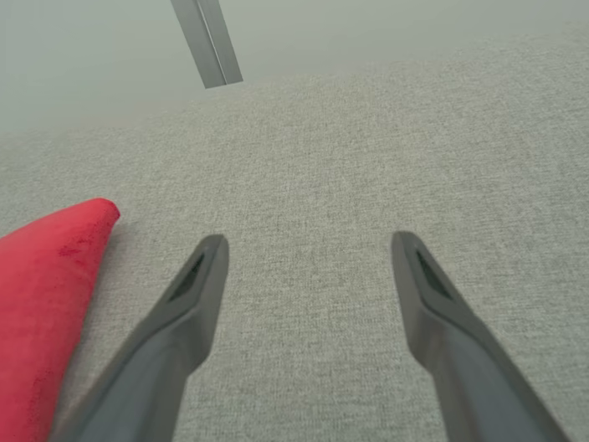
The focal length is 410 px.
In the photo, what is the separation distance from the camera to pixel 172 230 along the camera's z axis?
238 mm

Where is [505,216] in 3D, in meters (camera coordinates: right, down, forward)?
(0.099, -0.002, 0.193)

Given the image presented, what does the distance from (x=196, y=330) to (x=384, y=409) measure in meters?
0.093

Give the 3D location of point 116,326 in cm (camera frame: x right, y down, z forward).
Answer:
(-8.4, 5.1, 19.7)

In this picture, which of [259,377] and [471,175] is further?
[471,175]

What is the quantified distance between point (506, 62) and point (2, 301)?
0.350 m

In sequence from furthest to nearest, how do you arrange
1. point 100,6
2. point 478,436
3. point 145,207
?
1. point 100,6
2. point 145,207
3. point 478,436

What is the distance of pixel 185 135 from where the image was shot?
1.066 feet

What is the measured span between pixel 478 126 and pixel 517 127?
0.021m

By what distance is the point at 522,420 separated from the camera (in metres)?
0.062

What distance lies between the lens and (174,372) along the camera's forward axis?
0.075 metres

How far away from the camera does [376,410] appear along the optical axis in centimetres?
14.7

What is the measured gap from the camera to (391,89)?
30.8cm

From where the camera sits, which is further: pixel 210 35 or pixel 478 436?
pixel 210 35

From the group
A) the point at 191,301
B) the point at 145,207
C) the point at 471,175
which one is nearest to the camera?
the point at 191,301

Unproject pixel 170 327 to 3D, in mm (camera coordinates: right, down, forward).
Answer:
(-23, 20, 78)

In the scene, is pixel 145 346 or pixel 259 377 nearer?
pixel 145 346

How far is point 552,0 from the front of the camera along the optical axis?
0.595 m

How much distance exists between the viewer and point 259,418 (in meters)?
0.154

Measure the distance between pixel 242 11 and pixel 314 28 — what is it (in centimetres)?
11.6

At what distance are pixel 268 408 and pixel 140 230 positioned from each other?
5.35 inches

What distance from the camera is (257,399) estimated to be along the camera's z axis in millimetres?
159

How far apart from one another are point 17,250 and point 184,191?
3.83 inches
